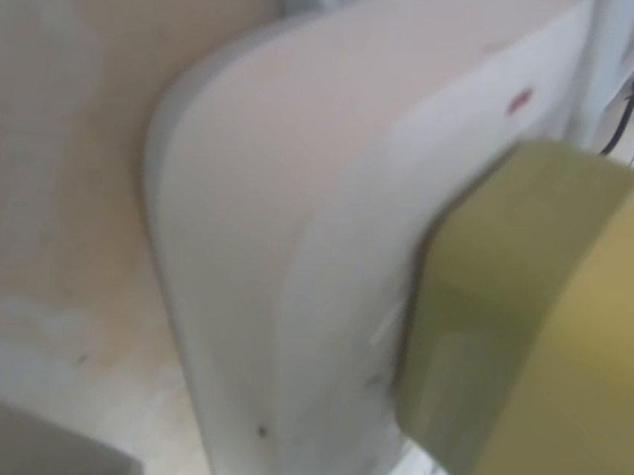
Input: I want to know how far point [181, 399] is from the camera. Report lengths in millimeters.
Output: 94 mm
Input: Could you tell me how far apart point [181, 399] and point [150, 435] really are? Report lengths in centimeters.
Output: 0.8 cm
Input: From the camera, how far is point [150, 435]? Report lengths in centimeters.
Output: 9.3 cm
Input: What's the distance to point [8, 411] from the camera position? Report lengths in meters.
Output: 0.063 m
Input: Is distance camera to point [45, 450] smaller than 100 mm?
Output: yes
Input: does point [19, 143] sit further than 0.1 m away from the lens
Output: no
